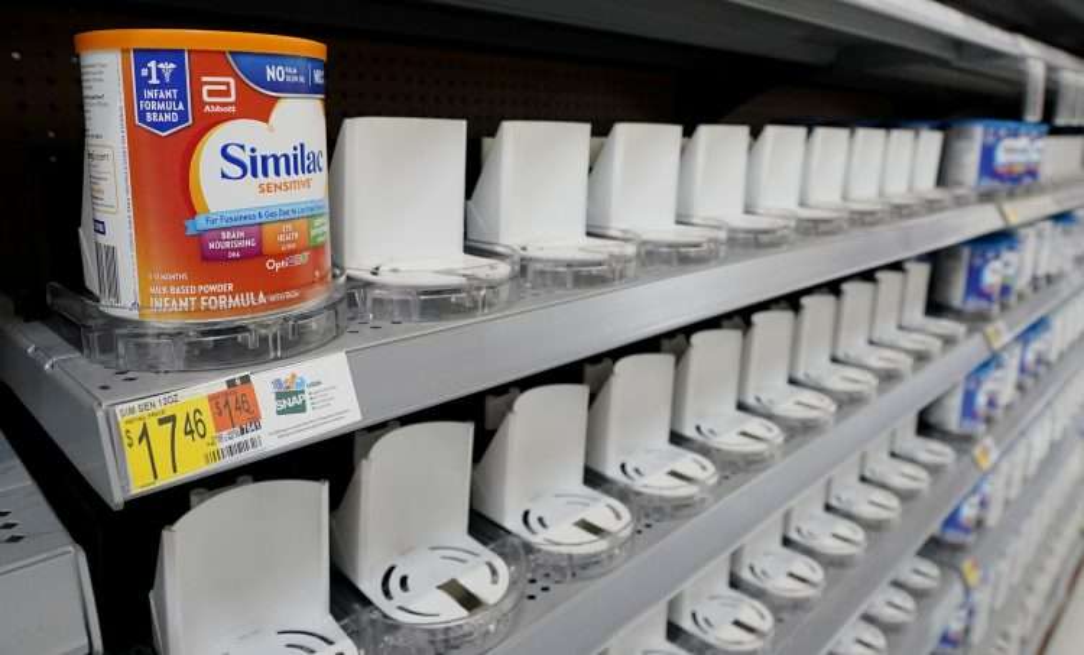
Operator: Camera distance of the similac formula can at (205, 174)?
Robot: 45.2 centimeters.
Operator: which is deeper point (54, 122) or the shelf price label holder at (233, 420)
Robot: Point (54, 122).
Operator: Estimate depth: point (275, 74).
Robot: 46.1 centimeters.
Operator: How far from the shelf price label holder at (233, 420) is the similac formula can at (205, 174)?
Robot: 10.4 centimeters.
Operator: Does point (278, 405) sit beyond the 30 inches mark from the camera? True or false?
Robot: False.
